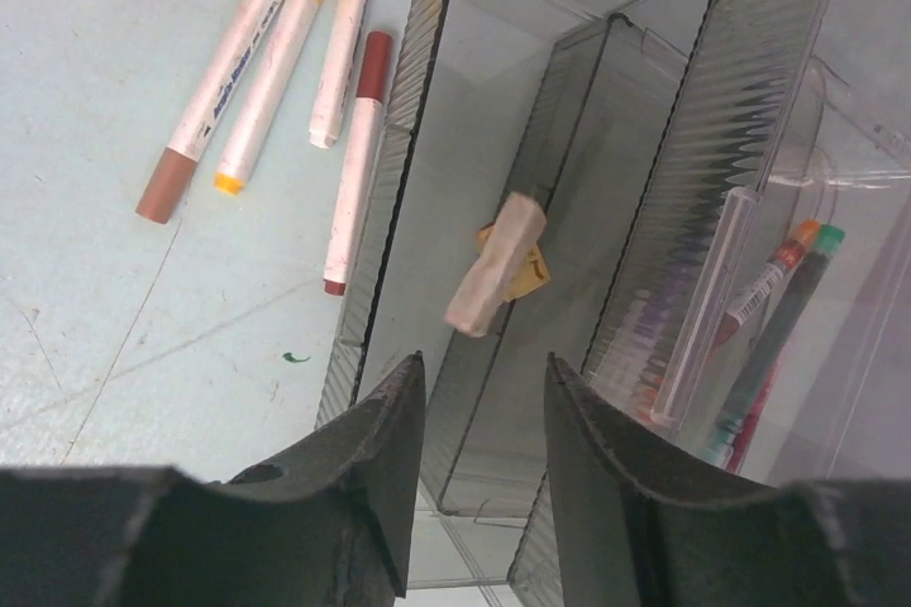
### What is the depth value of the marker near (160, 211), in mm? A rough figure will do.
226

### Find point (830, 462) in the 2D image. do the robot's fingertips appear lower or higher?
higher

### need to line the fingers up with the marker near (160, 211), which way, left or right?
left

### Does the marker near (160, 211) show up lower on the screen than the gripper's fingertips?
no

